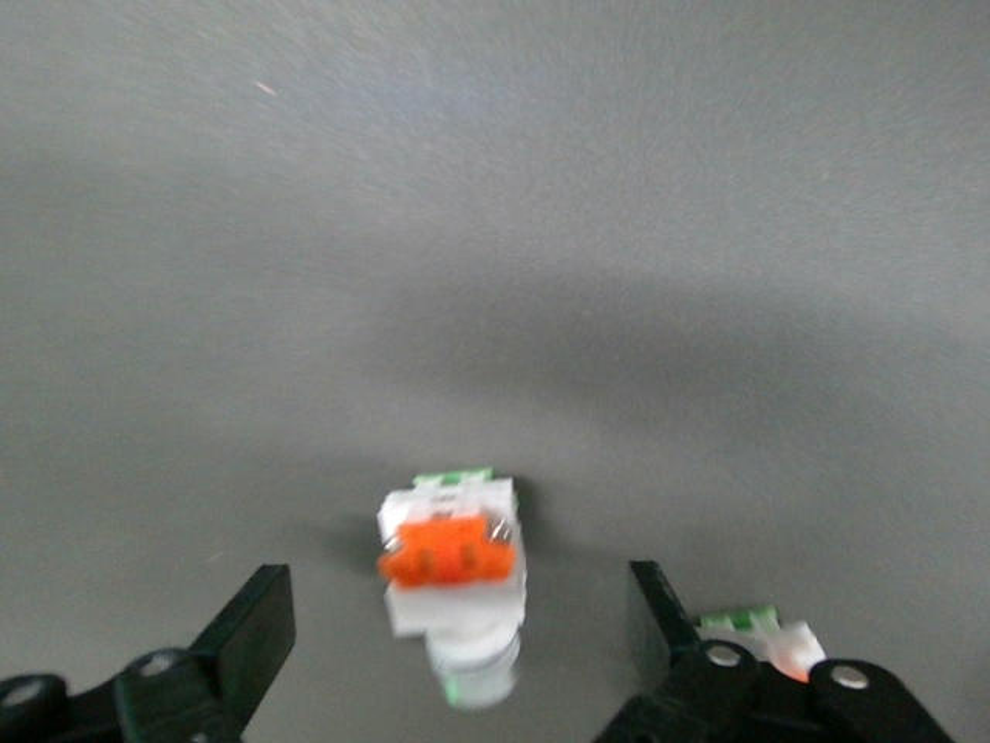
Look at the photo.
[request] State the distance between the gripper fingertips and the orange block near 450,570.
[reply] Around 1.4 centimeters to the orange block near 450,570.
